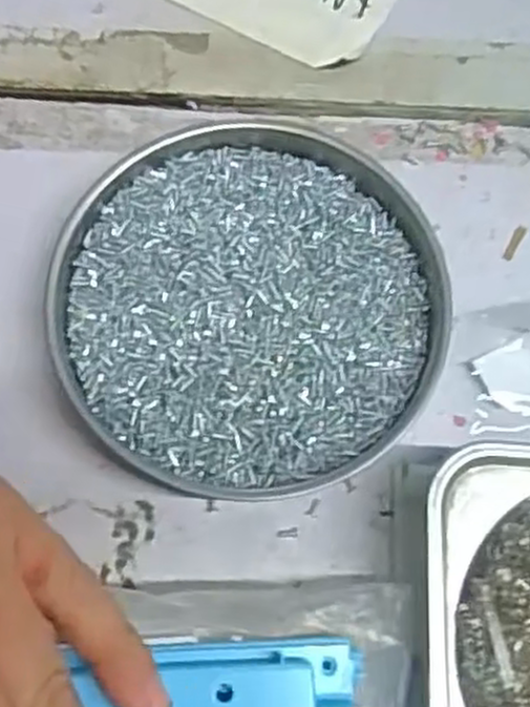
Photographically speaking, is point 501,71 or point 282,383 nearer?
point 282,383

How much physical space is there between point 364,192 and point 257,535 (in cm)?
13.1

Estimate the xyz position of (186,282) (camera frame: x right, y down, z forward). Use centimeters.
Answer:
(-2.9, -2.7, 30.1)

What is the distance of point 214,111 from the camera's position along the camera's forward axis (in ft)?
1.089

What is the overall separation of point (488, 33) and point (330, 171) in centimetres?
10.0

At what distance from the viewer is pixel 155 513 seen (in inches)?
11.29

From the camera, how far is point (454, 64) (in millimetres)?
341

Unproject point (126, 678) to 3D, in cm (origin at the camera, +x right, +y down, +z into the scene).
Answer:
(-3.4, 7.9, 20.8)

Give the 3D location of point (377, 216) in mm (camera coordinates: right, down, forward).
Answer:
(42, -52, 309)

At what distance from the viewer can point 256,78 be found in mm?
332

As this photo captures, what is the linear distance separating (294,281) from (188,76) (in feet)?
0.323

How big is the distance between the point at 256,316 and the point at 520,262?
106mm

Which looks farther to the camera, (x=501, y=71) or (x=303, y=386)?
(x=501, y=71)

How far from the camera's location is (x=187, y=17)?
34.0 cm

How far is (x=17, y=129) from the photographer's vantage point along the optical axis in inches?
12.89

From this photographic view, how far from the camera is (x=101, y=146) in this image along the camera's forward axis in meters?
0.329

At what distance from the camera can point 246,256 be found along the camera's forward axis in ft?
1.011

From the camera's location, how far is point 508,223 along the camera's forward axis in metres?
0.326

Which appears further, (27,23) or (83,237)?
(27,23)

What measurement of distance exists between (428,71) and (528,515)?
18.5cm

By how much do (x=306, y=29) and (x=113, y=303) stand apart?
5.64 inches
